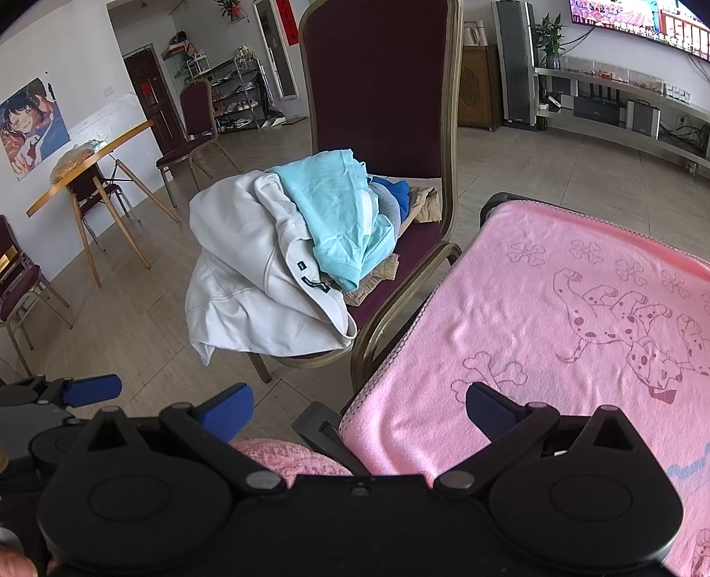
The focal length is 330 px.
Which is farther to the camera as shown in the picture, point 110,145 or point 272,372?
point 110,145

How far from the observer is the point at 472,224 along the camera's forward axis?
1.22 meters

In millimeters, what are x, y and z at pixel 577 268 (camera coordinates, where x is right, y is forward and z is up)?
(357, 475, 73)

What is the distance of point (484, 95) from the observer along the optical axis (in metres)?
1.68

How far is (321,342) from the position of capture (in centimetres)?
44.8

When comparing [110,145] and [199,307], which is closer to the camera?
[199,307]

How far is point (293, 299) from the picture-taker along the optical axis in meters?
0.41

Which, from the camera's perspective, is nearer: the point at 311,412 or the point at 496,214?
the point at 311,412

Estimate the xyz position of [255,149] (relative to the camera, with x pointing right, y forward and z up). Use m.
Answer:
(-0.972, 2.661, 1.468)

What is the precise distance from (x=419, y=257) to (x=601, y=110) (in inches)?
78.47

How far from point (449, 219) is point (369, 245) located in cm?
20.8

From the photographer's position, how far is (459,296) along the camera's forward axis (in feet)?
1.67

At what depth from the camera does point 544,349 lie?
0.41 meters

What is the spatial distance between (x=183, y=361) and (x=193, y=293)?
78.9 centimetres

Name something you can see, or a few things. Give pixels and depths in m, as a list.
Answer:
- pink dog-print towel (555, 311): 0.442 m
- white hooded sweatshirt (248, 284): 0.424 m

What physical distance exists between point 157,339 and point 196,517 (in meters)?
1.43

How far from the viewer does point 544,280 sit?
48.0 centimetres

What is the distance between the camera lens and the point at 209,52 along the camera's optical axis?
116.37 inches
